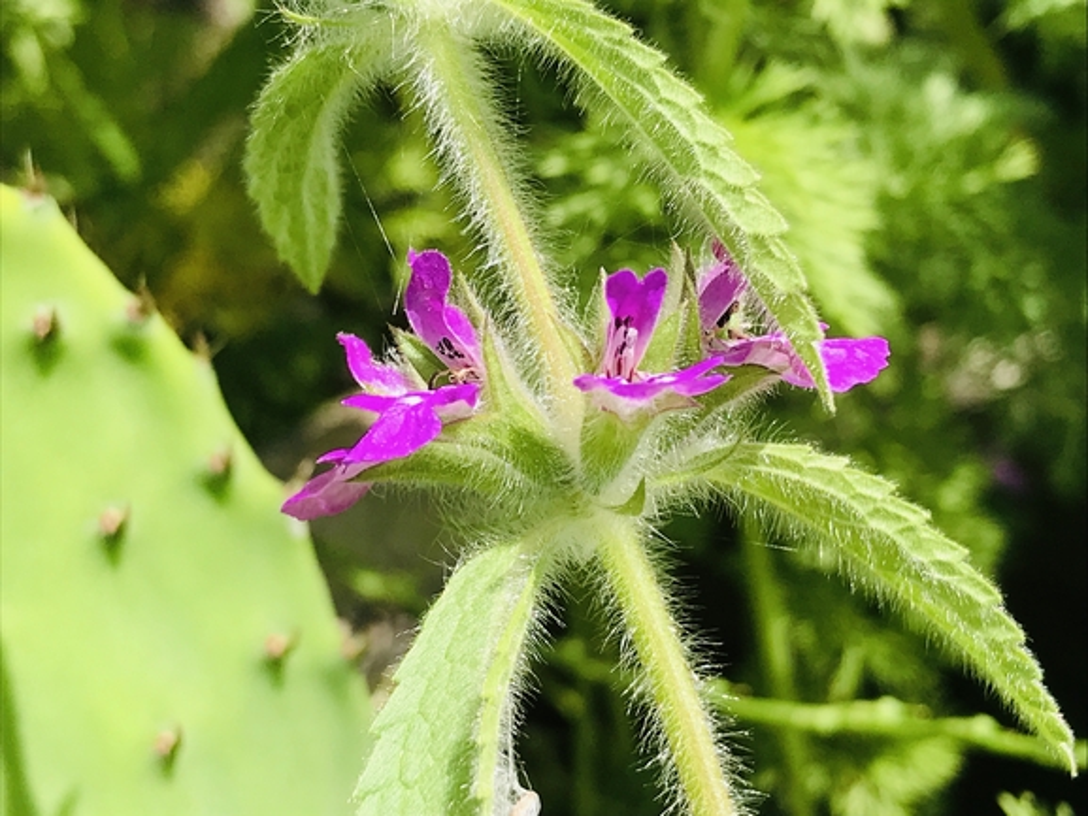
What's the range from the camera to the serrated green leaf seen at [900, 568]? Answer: About 10.2 cm
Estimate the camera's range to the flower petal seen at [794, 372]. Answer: About 9.9 cm
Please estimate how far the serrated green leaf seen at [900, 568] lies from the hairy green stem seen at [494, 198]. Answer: About 3.2 cm
